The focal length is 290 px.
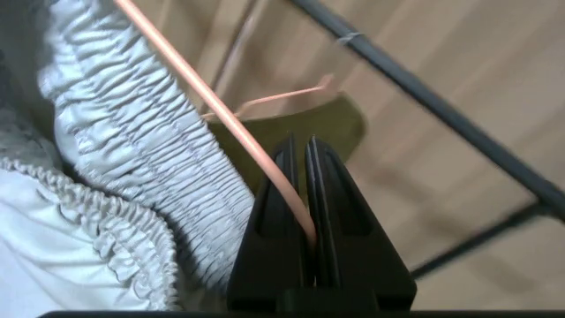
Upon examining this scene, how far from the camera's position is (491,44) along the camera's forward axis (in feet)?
1.56

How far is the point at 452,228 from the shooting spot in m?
0.72

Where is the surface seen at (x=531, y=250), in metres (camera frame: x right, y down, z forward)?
(0.610, 0.217, 0.680)

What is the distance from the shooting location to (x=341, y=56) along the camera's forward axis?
1.955 ft

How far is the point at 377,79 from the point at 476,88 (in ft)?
0.58

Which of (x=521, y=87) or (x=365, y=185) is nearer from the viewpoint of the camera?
(x=521, y=87)

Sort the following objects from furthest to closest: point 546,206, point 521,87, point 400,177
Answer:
point 400,177 → point 521,87 → point 546,206

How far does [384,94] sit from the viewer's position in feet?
1.98

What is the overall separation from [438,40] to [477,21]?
60 mm

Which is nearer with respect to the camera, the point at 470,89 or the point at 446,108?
the point at 446,108

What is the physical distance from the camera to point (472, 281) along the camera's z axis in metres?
0.79

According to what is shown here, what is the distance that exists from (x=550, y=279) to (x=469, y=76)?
588mm

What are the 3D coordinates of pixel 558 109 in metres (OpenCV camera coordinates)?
(0.489, -0.089, 0.493)

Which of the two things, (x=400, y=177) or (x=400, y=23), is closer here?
(x=400, y=23)

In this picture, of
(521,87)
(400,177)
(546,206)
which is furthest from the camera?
(400,177)

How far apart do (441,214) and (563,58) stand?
0.40 metres

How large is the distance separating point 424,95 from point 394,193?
46.2 centimetres

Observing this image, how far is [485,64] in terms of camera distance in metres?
0.49

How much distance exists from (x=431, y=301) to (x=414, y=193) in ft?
1.47

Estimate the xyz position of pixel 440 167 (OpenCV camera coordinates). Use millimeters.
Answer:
(370, 17, 647)

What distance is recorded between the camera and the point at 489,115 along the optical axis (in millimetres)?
536

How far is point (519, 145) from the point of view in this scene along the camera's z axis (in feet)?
1.80

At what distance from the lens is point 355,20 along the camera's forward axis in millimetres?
536
